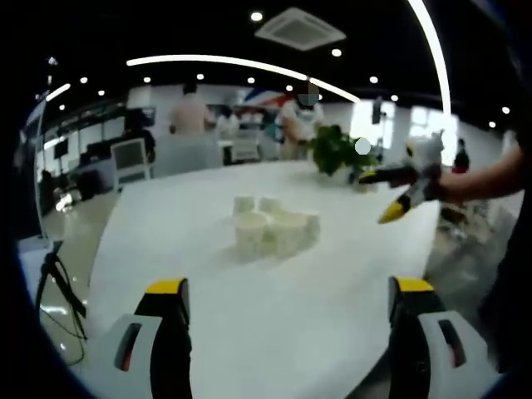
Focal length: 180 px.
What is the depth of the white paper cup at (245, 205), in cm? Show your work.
True size ≈ 5.8 cm
Opposite edges: (233, 205), (254, 205)
Apparent size = 254 - 233 = 21 px
Depth = focal length * true size / apparent size = 180 * 5.8 / 21 = 49.7 cm
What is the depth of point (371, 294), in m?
0.28
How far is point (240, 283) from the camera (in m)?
0.30
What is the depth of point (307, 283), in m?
0.32
